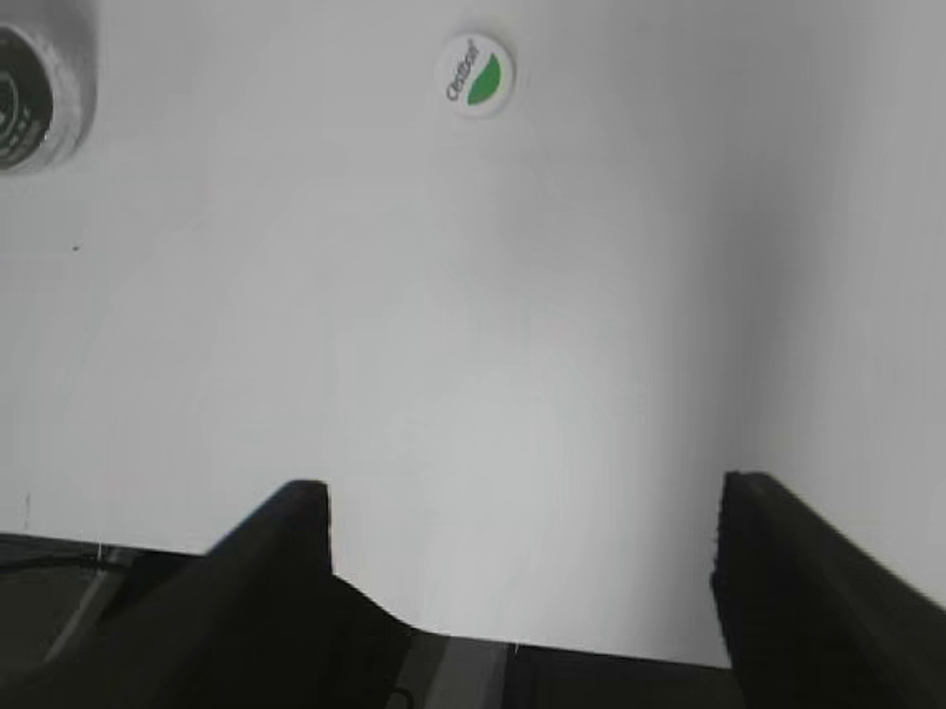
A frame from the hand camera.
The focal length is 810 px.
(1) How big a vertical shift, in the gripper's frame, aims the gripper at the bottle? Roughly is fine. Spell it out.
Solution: Six centimetres up
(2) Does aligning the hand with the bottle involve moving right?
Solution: No
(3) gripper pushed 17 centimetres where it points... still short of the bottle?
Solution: Yes
